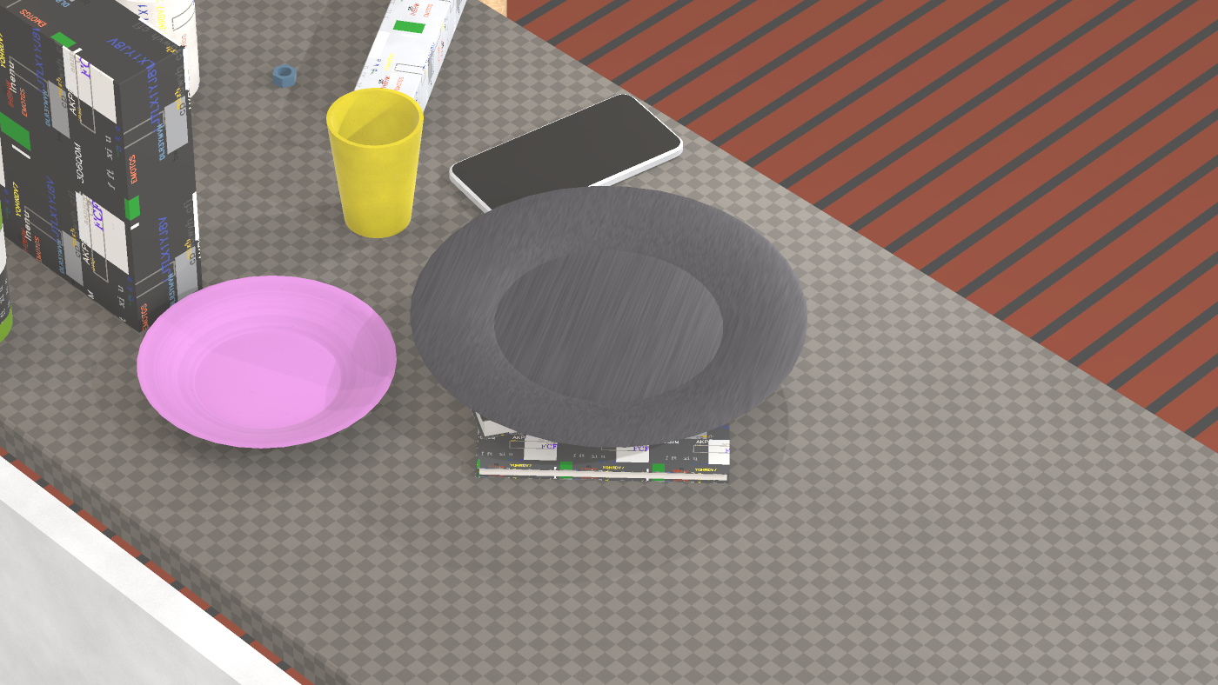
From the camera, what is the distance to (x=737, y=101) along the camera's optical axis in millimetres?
4076

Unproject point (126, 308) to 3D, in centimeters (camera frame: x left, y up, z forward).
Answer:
(32.9, 2.3, 280.8)

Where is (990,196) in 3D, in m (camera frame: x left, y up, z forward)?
(-0.368, 0.141, 3.970)

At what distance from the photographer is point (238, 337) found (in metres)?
2.805

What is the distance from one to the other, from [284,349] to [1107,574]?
0.580 m

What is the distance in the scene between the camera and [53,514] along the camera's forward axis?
2.016 meters

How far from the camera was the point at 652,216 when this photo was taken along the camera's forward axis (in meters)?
2.856

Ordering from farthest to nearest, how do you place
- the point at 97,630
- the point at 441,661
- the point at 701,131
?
the point at 701,131, the point at 441,661, the point at 97,630

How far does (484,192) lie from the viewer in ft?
9.578

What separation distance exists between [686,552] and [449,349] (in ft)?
0.728

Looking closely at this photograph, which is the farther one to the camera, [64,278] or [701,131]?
[701,131]

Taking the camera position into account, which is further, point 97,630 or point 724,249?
point 724,249

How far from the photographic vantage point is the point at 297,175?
294.4 cm

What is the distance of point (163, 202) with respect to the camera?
276.2 centimetres

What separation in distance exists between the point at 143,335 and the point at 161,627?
34.12 inches

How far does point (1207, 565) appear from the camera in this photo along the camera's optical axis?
104.74 inches

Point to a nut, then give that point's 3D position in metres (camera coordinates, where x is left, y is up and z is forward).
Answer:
(284, 76), at (0.239, 0.196, 3.029)

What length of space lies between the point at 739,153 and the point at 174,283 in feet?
4.202
